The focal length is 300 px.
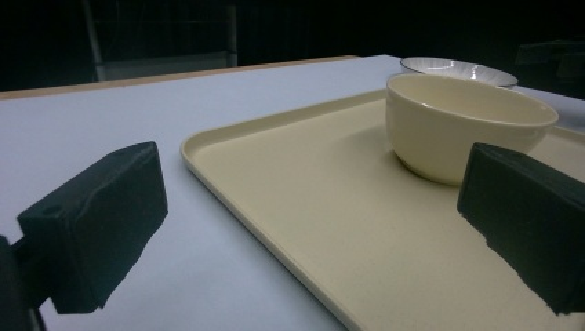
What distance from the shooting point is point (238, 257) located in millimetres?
164

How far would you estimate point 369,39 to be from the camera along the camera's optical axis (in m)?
1.048

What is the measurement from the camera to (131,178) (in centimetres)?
6.7

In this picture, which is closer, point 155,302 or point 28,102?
point 155,302

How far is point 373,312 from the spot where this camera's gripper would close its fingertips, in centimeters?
8.8

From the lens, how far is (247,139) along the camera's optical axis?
0.921 ft

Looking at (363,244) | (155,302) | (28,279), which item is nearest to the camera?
(28,279)

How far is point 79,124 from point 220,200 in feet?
0.611

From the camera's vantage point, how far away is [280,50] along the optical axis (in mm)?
1317

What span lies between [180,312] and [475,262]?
163 mm

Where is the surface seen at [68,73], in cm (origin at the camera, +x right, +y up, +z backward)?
(-99.1, 40.6, -131.0)

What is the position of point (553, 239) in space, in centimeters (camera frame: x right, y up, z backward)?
(5.5, -1.6, -6.3)

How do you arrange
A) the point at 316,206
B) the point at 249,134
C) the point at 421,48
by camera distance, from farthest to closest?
the point at 421,48, the point at 249,134, the point at 316,206

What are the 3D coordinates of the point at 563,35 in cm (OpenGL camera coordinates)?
(57.3, 27.6, -63.0)

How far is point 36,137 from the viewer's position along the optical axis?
258 millimetres

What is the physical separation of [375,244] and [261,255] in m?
0.069

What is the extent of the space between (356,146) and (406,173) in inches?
2.12

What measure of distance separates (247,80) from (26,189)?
1.047 ft

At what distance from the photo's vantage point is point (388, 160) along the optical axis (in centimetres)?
27.2

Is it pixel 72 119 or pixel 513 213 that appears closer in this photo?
pixel 513 213

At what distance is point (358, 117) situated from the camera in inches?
13.92

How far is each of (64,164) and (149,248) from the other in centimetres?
12.1

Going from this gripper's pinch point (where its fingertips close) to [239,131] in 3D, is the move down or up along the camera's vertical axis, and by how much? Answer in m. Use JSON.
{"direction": "up", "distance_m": 0.027}

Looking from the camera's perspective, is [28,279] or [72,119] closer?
[28,279]

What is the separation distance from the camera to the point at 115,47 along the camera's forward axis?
128.0 cm

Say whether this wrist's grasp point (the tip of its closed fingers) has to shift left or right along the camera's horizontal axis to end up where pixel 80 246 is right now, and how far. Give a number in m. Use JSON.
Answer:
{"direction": "left", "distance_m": 0.042}

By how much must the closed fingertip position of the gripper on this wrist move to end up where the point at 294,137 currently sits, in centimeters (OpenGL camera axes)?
(-0.3, 2.3, -18.8)
